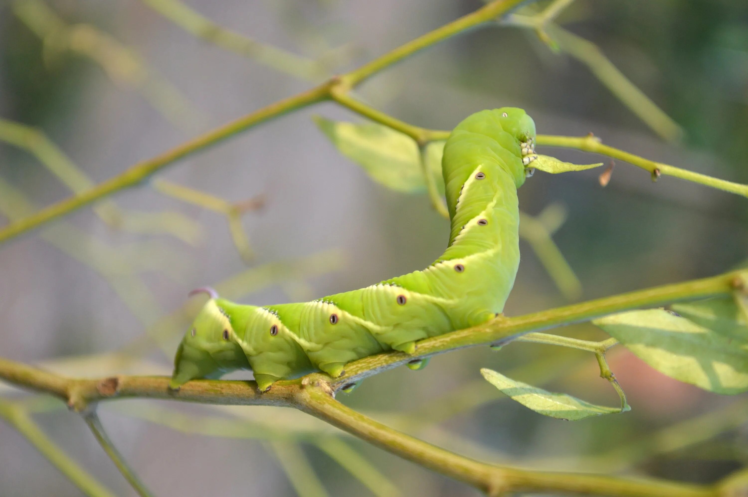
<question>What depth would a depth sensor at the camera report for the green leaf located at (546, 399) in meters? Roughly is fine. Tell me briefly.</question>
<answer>The green leaf located at (546, 399) is at a depth of 0.11 m.</answer>
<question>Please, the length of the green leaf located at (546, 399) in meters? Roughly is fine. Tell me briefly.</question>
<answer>The longest measurement of the green leaf located at (546, 399) is around 0.02 m.</answer>
